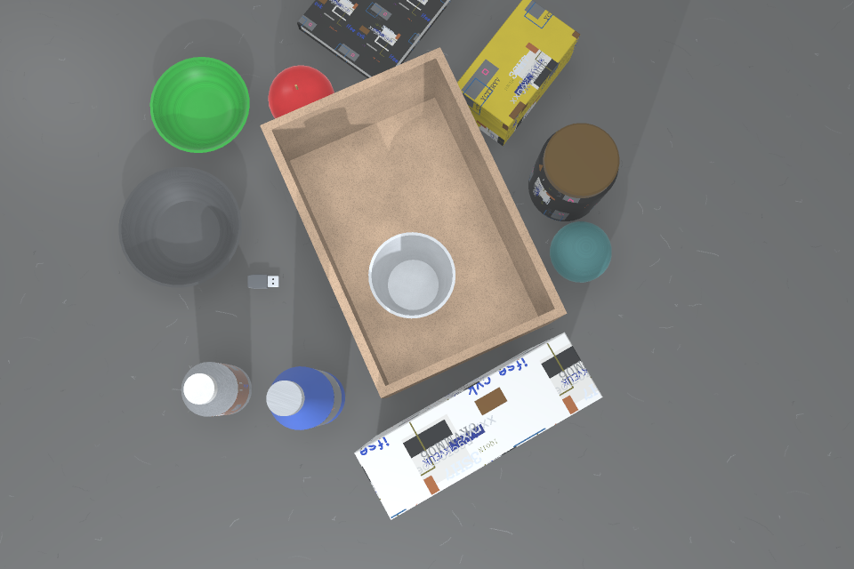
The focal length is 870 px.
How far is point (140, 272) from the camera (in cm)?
94.3
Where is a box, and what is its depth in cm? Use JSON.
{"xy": [516, 68], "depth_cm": 93.3}
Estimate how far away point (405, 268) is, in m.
0.973
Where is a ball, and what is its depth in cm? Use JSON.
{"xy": [580, 252], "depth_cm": 91.6}
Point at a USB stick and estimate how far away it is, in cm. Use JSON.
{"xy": [262, 281], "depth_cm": 96.8}
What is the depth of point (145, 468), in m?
0.952
